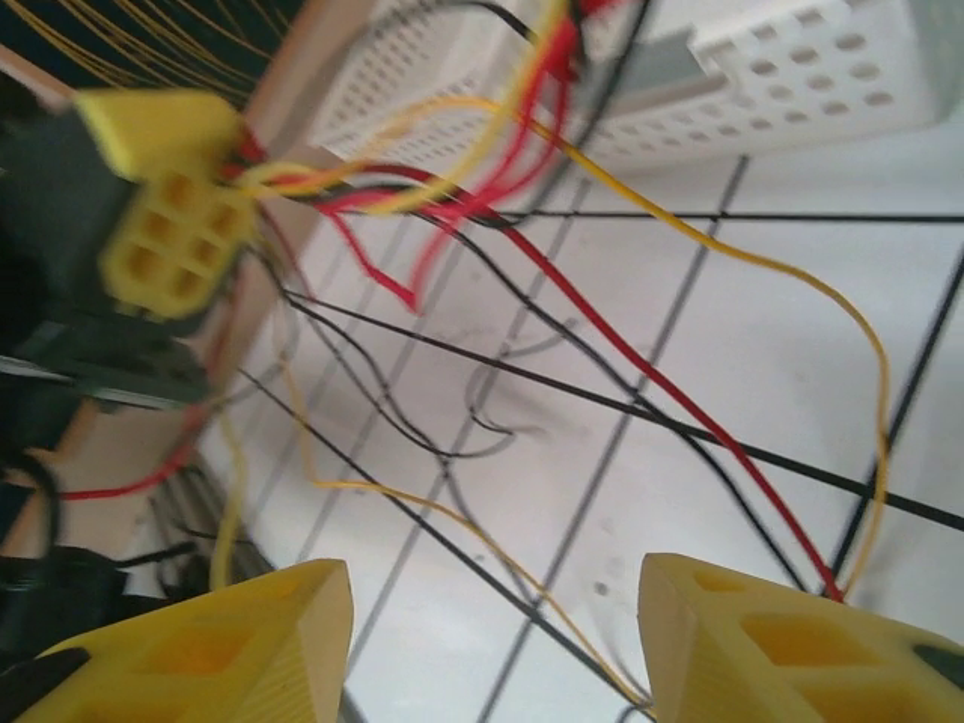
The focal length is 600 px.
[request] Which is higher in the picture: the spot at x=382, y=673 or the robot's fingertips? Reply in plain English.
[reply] The robot's fingertips are higher in the picture.
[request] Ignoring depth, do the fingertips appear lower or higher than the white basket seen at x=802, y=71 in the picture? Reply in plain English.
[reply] In the picture, the fingertips appear lower than the white basket seen at x=802, y=71.
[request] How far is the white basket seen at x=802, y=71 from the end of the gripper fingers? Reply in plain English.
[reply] The gap from the gripper tips to the white basket seen at x=802, y=71 is around 217 millimeters.
